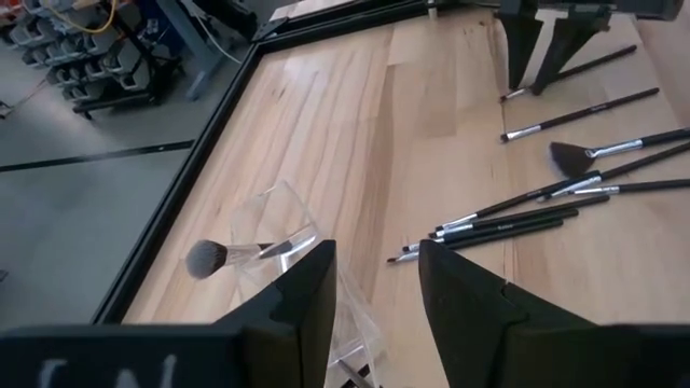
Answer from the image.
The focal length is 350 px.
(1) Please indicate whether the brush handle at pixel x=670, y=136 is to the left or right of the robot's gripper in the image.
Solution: Right.
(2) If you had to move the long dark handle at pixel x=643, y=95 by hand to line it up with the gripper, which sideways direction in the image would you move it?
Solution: Left.
